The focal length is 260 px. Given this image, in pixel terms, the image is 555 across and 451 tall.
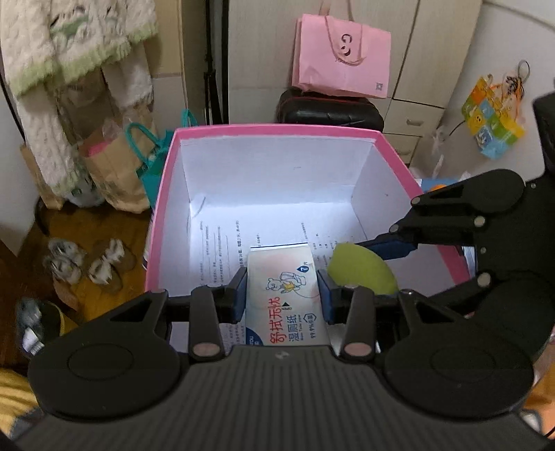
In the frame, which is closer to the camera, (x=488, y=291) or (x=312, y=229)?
(x=488, y=291)

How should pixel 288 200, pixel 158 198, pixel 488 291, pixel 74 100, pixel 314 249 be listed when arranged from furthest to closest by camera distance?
pixel 74 100
pixel 288 200
pixel 314 249
pixel 158 198
pixel 488 291

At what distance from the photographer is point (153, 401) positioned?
1.55 inches

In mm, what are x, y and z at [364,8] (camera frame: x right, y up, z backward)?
(289, 712, -650)

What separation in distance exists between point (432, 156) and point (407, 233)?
1.177 metres

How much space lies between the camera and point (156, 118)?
100.1 cm

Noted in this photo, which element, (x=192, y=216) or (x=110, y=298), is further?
(x=110, y=298)

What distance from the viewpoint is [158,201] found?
0.157 meters

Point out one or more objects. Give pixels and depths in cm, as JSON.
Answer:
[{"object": "green sponge", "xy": [361, 272], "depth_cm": 14.7}, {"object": "wipes pack", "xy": [284, 295], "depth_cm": 12.7}]

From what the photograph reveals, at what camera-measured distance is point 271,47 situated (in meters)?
0.752

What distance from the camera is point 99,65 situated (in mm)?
473

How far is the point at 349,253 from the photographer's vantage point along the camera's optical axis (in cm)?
16.0

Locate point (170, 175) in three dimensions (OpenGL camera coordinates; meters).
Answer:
(-0.086, 0.031, -0.188)

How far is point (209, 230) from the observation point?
274mm

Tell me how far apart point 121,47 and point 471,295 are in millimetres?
918

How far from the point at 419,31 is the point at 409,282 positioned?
1017 mm

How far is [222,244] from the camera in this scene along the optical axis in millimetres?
267

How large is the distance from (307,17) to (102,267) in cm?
115.7
